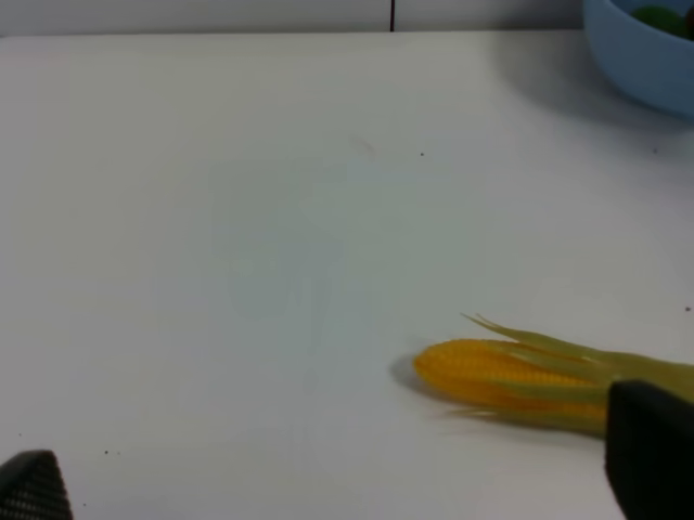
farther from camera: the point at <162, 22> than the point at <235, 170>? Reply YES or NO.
YES.
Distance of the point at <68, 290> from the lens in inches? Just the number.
18.6
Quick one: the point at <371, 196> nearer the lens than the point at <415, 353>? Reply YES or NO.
NO.
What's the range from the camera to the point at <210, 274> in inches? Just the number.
19.1
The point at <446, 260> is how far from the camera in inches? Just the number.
19.6
